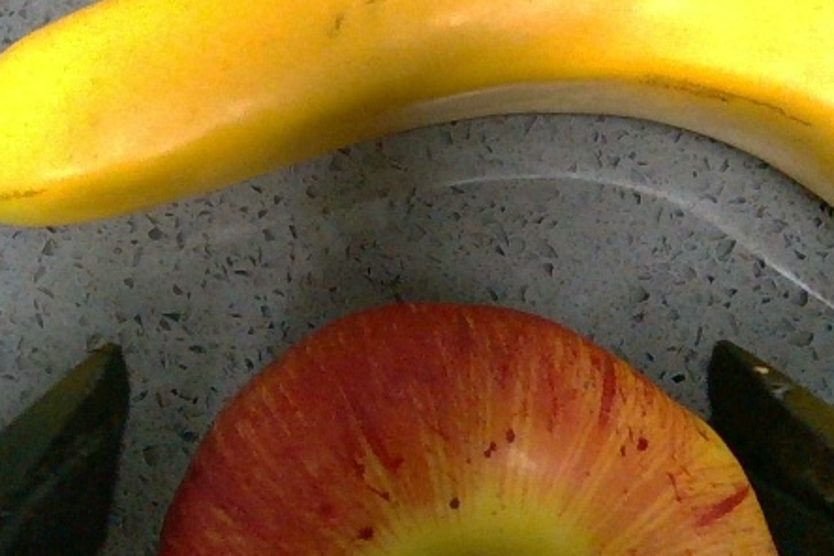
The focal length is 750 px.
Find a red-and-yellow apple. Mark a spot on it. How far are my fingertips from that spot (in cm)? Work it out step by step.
Where the fingertips would meet: pixel (401, 356), depth ~ 10.2 cm
Red-and-yellow apple: pixel (438, 470), depth ~ 6.8 cm
Ahead = object depth - fingertip depth = 6.8 - 10.2 = -3.4 cm
Right of the fingertips ~ 0.1 cm
Down from the fingertips ~ 0.4 cm
Distance = sqrt(ahead**2 + right**2 + down**2) = sqrt((-3.4)**2 + 0.1**2 + 0.4**2) = 3.4 cm
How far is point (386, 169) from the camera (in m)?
0.139
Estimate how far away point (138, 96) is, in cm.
11.2
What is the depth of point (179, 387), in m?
0.131
